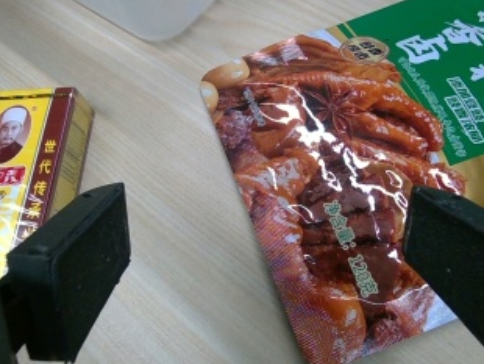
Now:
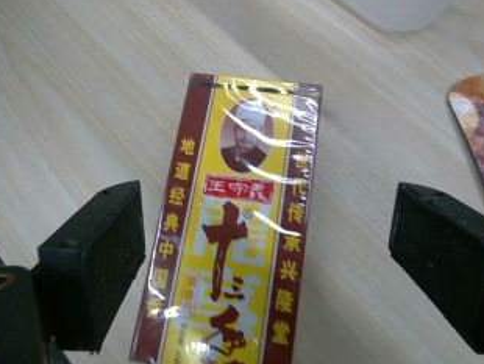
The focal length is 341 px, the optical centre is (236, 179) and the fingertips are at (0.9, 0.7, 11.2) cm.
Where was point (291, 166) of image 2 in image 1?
[40, 151]
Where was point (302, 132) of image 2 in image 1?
[53, 124]
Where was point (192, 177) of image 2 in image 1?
out of view
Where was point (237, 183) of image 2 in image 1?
out of view
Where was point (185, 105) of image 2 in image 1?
out of view
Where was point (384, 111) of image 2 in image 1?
[150, 104]
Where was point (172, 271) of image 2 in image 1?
out of view
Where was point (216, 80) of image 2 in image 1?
out of view
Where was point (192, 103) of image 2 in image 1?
out of view
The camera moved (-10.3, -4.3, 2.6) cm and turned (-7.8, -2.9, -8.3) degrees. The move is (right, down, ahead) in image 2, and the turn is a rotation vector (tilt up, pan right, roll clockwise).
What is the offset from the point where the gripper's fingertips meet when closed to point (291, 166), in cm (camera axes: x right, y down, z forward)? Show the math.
Same point in image 1: (40, 151)
Lens distortion: small
Without the rotation = (40, 151) rotated by (7.8, 2.9, 8.3) degrees = (67, 78)
Parallax in x = 67 − 291 = -224 px
Pixels from centre = 67 − 236 = -169 px
Depth = (focal length × move right − pixels from centre × move ahead) ÷ parallax = (341 × (-10.3) − (-169) × 2.6) ÷ (-224) = (-3512.3 − (-439.4)) ÷ (-224) = -3072.9 ÷ (-224) = 13.7 cm
Right of the camera = (x − centre x) × depth ÷ focal length = (291 − 236) × 13.7 ÷ 341 = 2.2 cm
Down from the camera = (y − centre y) × depth ÷ focal length = (166 − 179) × 13.7 ÷ 341 = -0.5 cm
From the fingertips = (right, down, depth) − fingertips = (2.2, -0.5, 13.7) − (0.9, 0.7, 11.2) = (1.3, -1.2, 2.5) cm
Would the fingertips close on that exact spot? no
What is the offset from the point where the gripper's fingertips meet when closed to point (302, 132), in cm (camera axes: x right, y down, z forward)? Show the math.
Same point in image 1: (53, 124)
Lens distortion: small
Without the rotation = (53, 124) rotated by (7.8, 2.9, 8.3) degrees = (82, 52)
Parallax in x = 82 − 302 = -220 px
Pixels from centre = 82 − 236 = -154 px
Depth = (focal length × move right − pixels from centre × move ahead) ÷ parallax = (341 × (-10.3) − (-154) × 2.6) ÷ (-220) = (-3512.3 − (-400.4)) ÷ (-220) = -3111.9 ÷ (-220) = 14.1 cm
Right of the camera = (x − centre x) × depth ÷ focal length = (302 − 236) × 14.1 ÷ 341 = 2.7 cm
Down from the camera = (y − centre y) × depth ÷ focal length = (132 − 179) × 14.1 ÷ 341 = -1.9 cm
From the fingertips = (right, down, depth) − fingertips = (2.7, -1.9, 14.1) − (0.9, 0.7, 11.2) = (1.8, -2.6, 2.9) cm
Would the fingertips close on that exact spot? no
